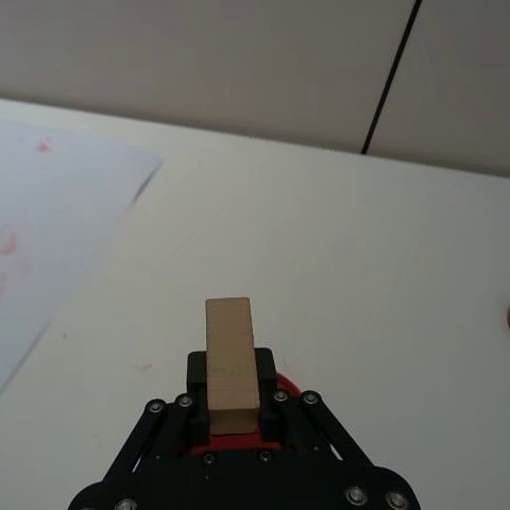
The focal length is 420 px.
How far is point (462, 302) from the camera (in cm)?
25.3
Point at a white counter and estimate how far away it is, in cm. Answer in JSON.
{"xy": [336, 245], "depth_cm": 27.7}
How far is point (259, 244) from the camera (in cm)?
27.5
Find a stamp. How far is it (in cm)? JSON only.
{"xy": [228, 344], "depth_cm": 16.1}
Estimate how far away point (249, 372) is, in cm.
15.4
